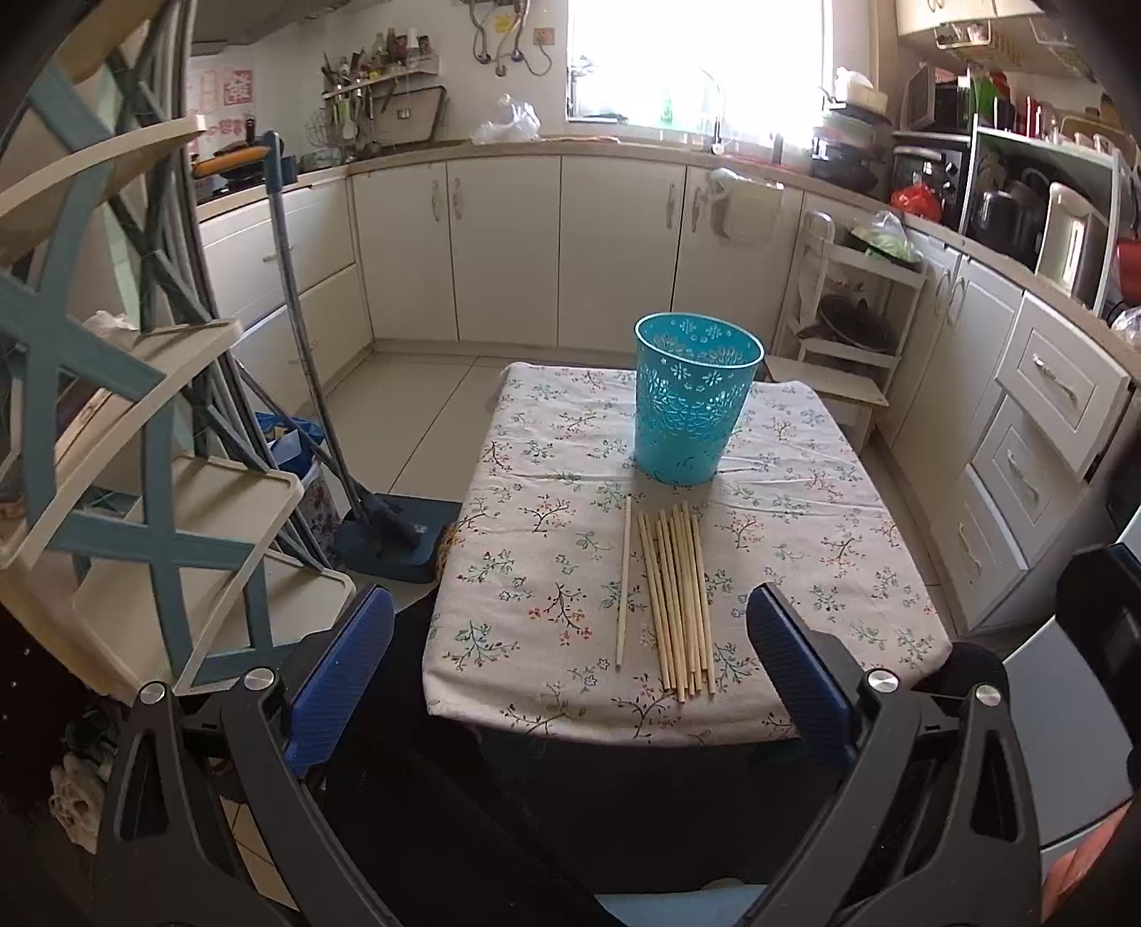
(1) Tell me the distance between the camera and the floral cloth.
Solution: 344 millimeters.
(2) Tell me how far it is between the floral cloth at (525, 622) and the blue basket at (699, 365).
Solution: 268 millimeters.
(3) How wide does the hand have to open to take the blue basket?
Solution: 110 millimeters.
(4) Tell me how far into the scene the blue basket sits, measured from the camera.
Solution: 374 millimeters.
